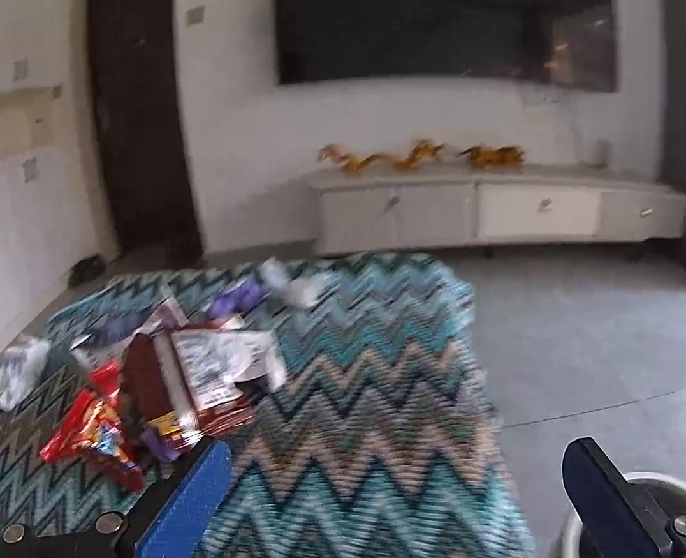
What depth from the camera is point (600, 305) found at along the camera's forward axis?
1096mm

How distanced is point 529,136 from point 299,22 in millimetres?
1131

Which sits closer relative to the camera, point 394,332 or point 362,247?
point 394,332

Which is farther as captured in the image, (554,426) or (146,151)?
(146,151)

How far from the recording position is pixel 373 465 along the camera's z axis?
0.730 feet

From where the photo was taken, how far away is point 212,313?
41.4cm

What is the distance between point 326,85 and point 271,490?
162.8 centimetres

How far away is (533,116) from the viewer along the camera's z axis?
155.2 centimetres

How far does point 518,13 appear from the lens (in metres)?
1.293

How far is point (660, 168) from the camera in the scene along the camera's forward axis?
1591 millimetres

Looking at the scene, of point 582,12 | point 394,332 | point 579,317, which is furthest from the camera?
point 582,12

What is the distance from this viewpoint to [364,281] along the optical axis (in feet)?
1.423

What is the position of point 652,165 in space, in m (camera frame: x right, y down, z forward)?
(1.633, -0.691, 1.590)

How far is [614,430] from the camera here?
67.1cm

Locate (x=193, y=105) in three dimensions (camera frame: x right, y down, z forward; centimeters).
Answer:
(-70.5, -80.6, 160.5)

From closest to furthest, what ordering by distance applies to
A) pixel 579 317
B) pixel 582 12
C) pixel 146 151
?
pixel 579 317, pixel 582 12, pixel 146 151

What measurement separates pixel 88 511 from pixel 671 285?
174.8 cm

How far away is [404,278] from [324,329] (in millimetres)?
116

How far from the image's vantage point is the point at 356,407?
0.887 feet

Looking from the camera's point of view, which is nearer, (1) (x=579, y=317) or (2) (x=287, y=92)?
(1) (x=579, y=317)

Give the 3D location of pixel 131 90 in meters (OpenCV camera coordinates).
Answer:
(-1.399, -1.243, 2.083)

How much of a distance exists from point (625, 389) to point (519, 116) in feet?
4.249

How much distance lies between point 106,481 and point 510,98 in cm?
184.9
